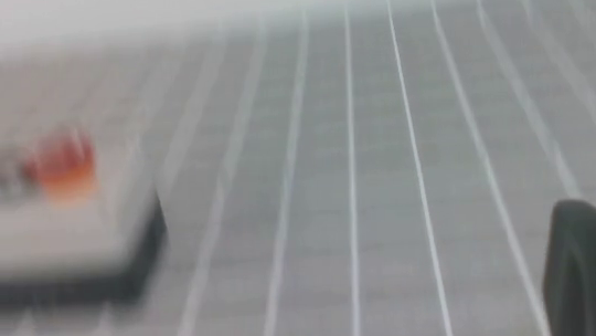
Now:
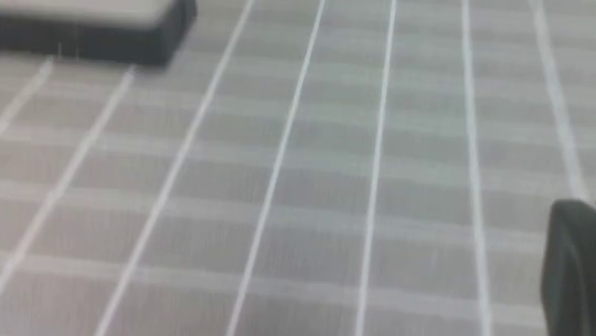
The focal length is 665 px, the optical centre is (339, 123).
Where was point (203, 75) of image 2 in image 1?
[179, 299]
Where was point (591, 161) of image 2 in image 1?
hidden
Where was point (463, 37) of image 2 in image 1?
[422, 204]
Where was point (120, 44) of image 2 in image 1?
[94, 287]
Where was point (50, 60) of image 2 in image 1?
[28, 313]
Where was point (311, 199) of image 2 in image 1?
out of view
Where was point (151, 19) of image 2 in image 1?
[120, 259]
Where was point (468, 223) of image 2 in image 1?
out of view
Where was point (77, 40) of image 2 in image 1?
[52, 291]
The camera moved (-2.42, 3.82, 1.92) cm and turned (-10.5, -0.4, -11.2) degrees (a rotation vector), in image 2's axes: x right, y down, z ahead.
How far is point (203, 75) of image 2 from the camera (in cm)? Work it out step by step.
Same point in image 1: (179, 299)
Lens distortion: small
Corrected for the turn = (179, 299) rotated by (10.5, 0.4, 11.2) degrees = (169, 141)
Parallax in y = 141 - 75 = 66 px
Pixels from centre = 141 - 123 = 18 px
Depth = (focal length * move down - pixels from centre * move ahead) / parallax = (665 * 3.82 - 18 * 1.92) / 66 = (2540.3 - 34.56) / 66 = 2505.74 / 66 = 38.0 cm
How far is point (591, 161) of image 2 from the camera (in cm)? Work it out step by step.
Same point in image 1: hidden, so can't triangulate
Depth by eye: about 34.0 cm
